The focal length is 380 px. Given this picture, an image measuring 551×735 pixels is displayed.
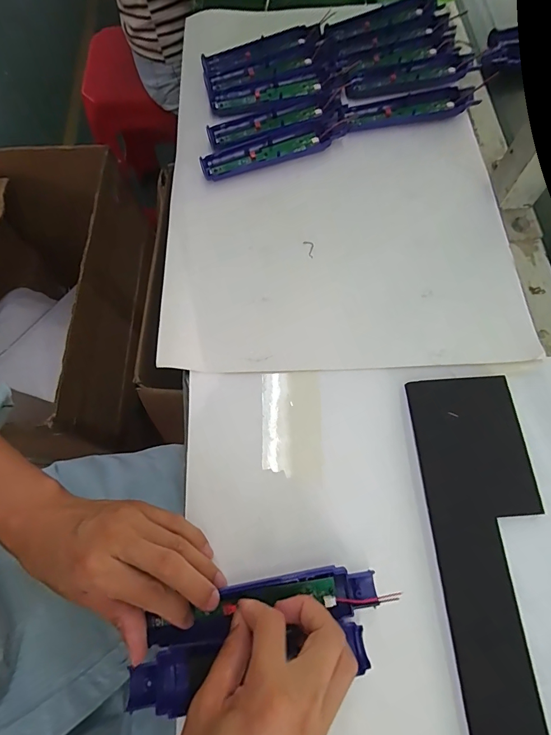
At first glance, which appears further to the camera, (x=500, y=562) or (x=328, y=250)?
(x=328, y=250)

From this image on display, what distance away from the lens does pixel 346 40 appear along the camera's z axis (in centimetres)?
53.5

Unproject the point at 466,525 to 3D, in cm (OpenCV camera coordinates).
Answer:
(16.0, 13.3, 32.3)

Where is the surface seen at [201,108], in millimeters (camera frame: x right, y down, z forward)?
(-93, -324, 483)

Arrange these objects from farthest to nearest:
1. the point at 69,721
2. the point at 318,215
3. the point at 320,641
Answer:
the point at 318,215, the point at 69,721, the point at 320,641

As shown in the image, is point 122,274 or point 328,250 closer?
point 328,250

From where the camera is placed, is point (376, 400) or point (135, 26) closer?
point (376, 400)

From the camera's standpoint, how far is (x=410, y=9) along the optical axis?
56.6 centimetres

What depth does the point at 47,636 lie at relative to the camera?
1.097ft

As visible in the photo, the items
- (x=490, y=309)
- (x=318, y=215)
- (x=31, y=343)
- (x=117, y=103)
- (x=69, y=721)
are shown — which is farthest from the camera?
(x=117, y=103)

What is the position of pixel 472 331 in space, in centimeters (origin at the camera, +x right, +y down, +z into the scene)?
(19.5, -3.6, 38.1)

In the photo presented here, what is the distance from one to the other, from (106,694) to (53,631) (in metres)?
0.070

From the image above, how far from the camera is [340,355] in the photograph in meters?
0.374

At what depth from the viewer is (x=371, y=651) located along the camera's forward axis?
11.59 inches

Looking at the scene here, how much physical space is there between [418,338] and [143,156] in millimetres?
1036

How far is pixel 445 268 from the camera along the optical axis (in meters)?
0.408

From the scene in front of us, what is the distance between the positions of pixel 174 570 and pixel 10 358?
0.606 meters

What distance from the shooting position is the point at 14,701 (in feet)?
0.960

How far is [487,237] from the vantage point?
0.419 meters

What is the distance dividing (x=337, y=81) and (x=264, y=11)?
8.92 inches

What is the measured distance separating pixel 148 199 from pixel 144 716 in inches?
49.92

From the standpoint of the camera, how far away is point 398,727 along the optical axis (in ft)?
0.903

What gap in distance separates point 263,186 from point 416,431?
0.321 metres
